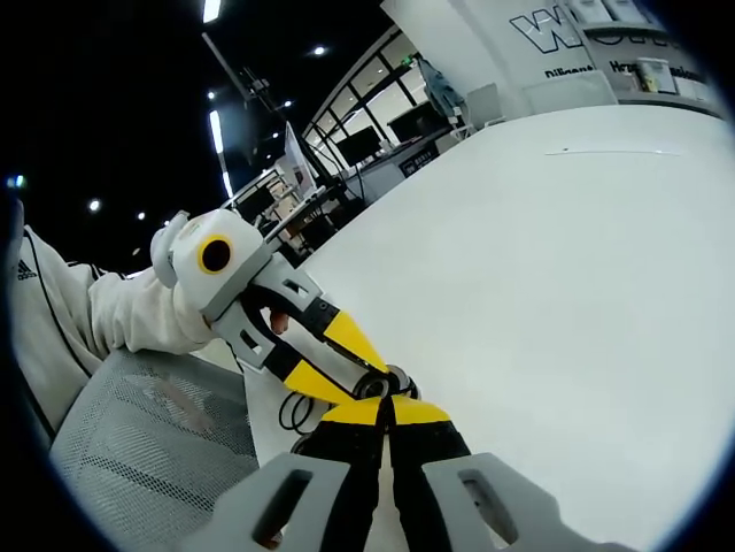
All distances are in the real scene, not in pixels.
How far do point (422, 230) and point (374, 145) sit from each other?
253.0cm

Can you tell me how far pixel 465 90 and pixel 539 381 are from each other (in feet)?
8.094

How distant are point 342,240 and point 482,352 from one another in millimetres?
434

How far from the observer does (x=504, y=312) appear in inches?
5.96

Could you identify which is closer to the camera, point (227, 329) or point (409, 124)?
point (227, 329)

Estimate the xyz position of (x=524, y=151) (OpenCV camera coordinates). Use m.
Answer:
(0.294, -0.265, 0.375)

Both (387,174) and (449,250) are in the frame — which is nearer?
(449,250)

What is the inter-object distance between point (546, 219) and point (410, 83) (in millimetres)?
3589

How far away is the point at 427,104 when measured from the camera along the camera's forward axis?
2.256 meters

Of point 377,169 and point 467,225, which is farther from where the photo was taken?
point 377,169

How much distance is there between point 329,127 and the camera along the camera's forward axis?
399.3cm

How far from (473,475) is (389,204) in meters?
0.560

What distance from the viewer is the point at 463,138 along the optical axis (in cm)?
196.2

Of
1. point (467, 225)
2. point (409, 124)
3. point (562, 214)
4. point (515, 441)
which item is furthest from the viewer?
point (409, 124)

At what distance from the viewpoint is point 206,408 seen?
216mm

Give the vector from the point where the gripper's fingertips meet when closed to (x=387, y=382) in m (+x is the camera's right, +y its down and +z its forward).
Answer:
(0.001, -0.003, 0.011)

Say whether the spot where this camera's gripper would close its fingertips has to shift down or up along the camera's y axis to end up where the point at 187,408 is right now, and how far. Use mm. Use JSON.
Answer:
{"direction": "down", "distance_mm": 88}

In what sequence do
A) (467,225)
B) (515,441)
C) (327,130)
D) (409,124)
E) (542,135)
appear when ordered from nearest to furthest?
(515,441) → (467,225) → (542,135) → (409,124) → (327,130)

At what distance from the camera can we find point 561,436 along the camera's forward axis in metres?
0.072

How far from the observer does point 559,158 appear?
0.271m

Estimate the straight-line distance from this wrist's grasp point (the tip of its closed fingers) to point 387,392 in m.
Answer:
0.006

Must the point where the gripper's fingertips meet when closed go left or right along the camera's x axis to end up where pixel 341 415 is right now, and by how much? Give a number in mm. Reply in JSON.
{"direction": "left", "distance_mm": 18}

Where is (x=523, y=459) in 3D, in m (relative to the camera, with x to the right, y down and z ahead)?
(0.067, 0.081, 0.075)

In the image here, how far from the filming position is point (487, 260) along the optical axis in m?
0.204

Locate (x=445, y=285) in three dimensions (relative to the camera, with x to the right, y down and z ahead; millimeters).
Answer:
(60, 3, 213)

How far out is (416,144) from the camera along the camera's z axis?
1.925 metres

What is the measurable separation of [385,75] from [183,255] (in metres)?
3.922
